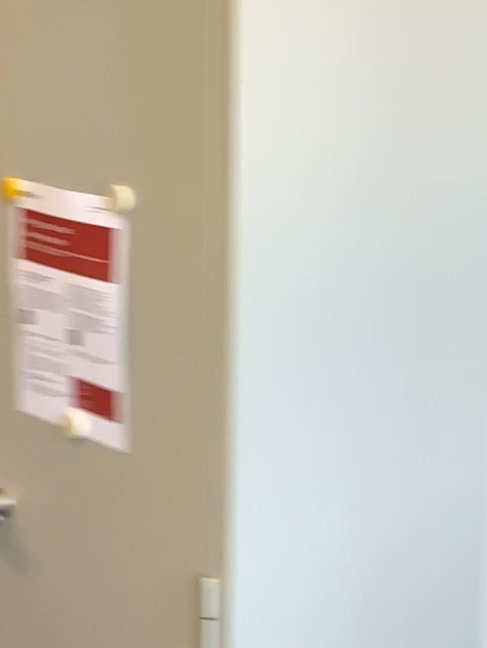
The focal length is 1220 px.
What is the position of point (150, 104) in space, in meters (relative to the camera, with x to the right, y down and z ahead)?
(-0.10, -0.23, 1.25)

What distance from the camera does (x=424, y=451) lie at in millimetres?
1607

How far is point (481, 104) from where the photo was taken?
152 centimetres

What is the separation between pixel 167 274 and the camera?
128 cm

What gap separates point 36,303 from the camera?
57.1 inches

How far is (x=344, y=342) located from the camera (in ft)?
4.71

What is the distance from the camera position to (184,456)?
132cm

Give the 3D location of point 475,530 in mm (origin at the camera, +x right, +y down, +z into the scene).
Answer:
(327, 289, 1731)

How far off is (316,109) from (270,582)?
21.3 inches

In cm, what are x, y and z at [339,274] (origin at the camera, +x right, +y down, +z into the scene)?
(11, -6, 140)

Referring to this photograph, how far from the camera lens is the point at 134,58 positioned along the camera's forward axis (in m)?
1.25

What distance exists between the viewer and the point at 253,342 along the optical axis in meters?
1.31

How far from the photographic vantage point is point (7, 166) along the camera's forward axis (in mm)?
1444
